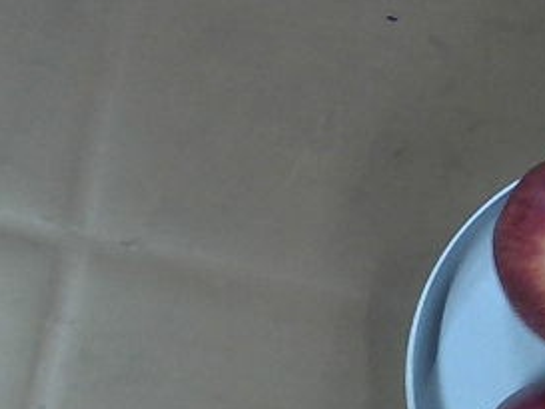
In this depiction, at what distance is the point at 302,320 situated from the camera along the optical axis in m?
0.383

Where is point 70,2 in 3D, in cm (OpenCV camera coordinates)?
(-8.2, -8.2, 39.2)

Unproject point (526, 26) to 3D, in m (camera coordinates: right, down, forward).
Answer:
(0.103, -0.072, 0.379)

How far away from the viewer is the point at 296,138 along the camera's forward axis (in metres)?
0.385

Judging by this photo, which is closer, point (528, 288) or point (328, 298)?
point (528, 288)

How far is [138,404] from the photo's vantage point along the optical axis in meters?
0.387

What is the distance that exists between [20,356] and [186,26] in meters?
0.153

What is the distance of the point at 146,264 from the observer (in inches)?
15.28

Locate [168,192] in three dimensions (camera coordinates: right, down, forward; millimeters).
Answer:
(-43, -5, 388)

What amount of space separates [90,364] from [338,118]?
0.145 metres

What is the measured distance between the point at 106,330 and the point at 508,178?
17.8 centimetres

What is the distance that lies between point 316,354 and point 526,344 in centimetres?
8.6

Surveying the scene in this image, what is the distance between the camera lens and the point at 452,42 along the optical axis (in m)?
0.381

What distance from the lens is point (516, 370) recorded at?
0.370 m

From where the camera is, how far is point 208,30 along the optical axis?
38.8 cm

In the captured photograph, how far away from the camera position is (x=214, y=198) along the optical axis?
38.7cm

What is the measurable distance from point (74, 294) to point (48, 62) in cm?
9.6

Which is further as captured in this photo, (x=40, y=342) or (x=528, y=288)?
(x=40, y=342)

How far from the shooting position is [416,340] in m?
0.361

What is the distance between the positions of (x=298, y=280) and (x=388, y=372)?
0.054 meters
